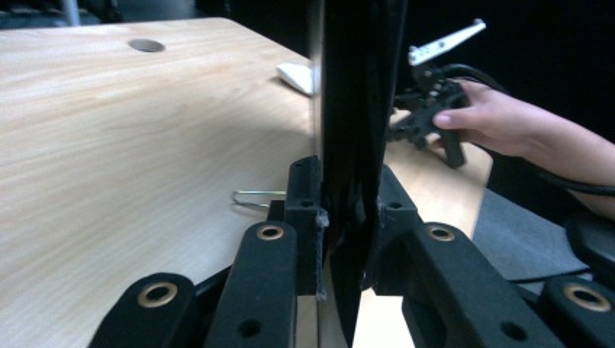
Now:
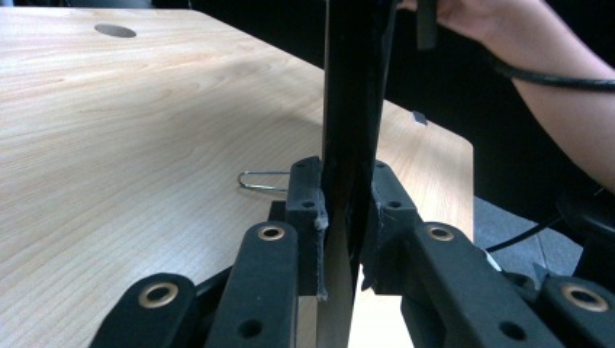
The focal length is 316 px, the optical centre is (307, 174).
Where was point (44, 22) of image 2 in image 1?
[86, 41]
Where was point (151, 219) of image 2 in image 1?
[149, 233]
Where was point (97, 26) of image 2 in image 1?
[132, 42]
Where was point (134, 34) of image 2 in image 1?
[163, 47]
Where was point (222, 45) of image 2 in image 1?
[244, 55]
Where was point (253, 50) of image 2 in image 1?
[274, 58]
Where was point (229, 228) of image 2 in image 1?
[217, 243]
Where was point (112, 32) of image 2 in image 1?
[144, 47]
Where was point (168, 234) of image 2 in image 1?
[162, 247]
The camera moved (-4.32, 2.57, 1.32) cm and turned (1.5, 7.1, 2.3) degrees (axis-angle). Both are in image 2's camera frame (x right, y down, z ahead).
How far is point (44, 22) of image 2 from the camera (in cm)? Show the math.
Same point in image 1: (86, 41)
Lens distortion: small
Corrected for the turn = (86, 41) rotated by (-1.5, -7.1, -2.3) degrees = (19, 48)
Disparity in y = 48 - 22 = 26 px
Pixels from centre = 48 - 174 = -126 px
Depth = (focal length × move down - pixels from centre × move ahead) / disparity = (316 × 2.57 - (-126) × 1.32) / 26 = (812.12 - (-166.32)) / 26 = 978.44 / 26 = 37.6 cm
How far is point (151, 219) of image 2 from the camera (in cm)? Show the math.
Same point in image 1: (149, 233)
Lens distortion: small
Corrected for the turn = (149, 233) rotated by (-1.5, -7.1, -2.3) degrees = (98, 254)
Disparity in x = 98 - 151 = -53 px
Pixels from centre = 98 - 307 = -209 px
Depth = (focal length × move right - pixels from centre × move ahead) / disparity = (316 × (-4.32) - (-209) × 1.32) / (-53) = (-1365.12 - (-275.88)) / (-53) = -1089.24 / (-53) = 20.6 cm
